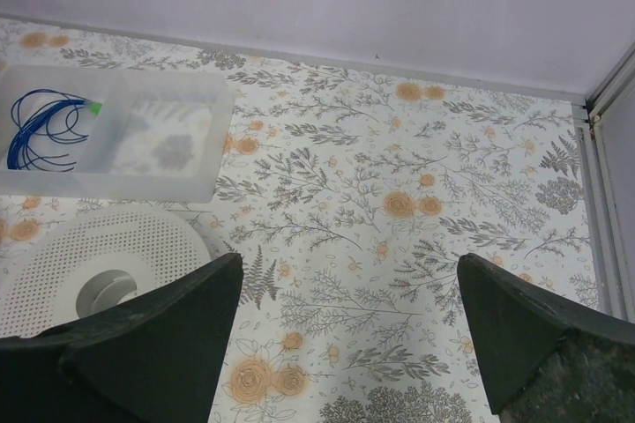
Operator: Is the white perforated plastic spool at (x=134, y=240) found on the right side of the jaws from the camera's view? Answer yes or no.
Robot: no
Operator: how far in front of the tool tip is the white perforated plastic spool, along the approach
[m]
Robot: 0.146 m
